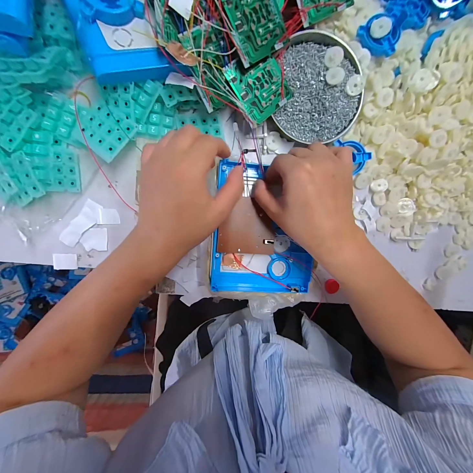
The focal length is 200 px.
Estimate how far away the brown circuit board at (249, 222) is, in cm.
26.1
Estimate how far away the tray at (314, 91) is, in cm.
27.7
